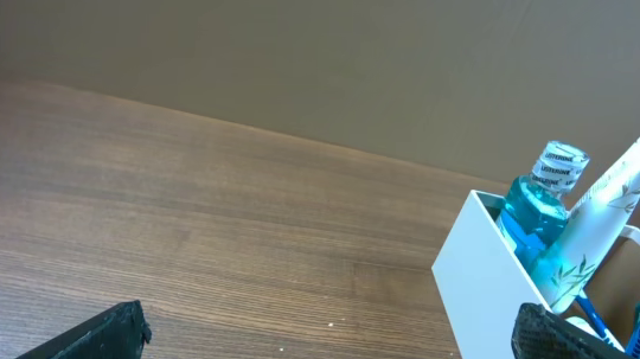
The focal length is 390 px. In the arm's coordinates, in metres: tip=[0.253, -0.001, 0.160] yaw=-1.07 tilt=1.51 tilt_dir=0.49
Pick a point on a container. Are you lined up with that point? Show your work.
Container: pixel (490, 292)
Spot straight below the gripper: below the picture
Error right in the picture ≈ 0.160 m
Error up in the picture ≈ 0.157 m
Picture right, in the arm's axes = (cos(yaw), sin(yaw)) = (cos(-1.07), sin(-1.07)) = (0.480, -0.877)
Picture up, in the arm's axes = (-sin(yaw), cos(yaw)) = (0.877, 0.480)
Move = error right × picture right + error up × picture up = 0.160 × (0.480, -0.877) + 0.157 × (0.877, 0.480) = (0.214, -0.065) m
Goal = tip + move = (0.253, -0.001) + (0.214, -0.065) = (0.467, -0.066) m
Length of the move = √(0.214² + (-0.065)²) = 0.224 m
Lined up (within 0.02 m)? 0.224 ≥ 0.02, so no
